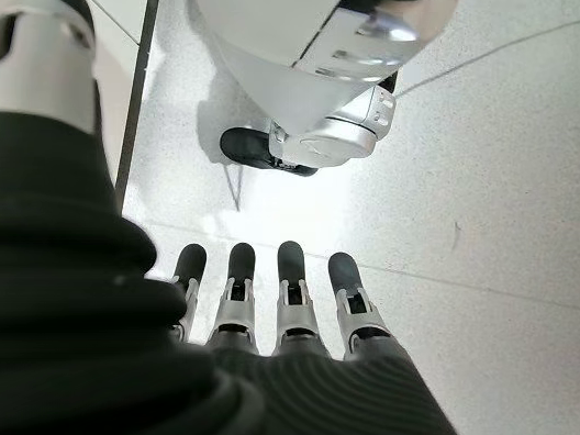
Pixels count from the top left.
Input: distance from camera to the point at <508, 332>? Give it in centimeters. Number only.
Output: 72.2
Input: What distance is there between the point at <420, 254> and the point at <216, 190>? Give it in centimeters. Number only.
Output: 39.2
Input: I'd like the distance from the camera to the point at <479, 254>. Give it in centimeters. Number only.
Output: 69.3
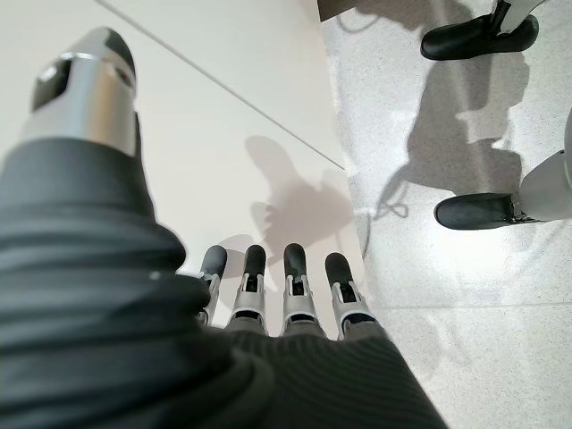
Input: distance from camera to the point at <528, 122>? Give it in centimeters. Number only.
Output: 51.1
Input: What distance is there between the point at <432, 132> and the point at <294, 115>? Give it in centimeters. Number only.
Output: 36.8
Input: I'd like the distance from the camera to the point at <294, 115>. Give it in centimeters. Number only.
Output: 35.2
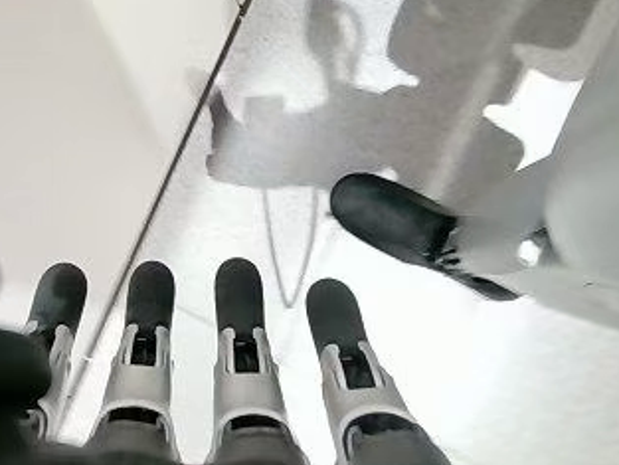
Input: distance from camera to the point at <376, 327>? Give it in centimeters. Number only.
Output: 62.8
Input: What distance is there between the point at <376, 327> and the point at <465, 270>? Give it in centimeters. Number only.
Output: 11.1
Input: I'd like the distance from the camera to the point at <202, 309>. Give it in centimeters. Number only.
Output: 61.7
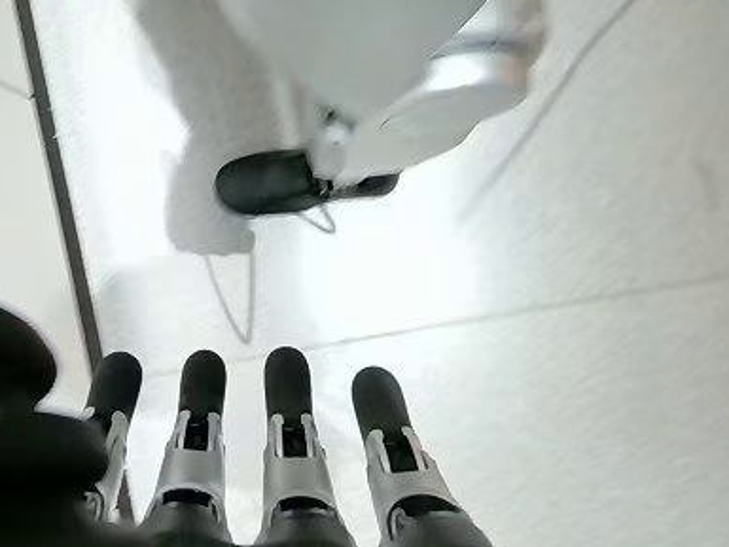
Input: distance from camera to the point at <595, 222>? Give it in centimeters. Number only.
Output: 64.9
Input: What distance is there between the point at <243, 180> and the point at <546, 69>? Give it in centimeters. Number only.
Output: 31.1
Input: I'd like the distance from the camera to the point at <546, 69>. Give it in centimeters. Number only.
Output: 63.3
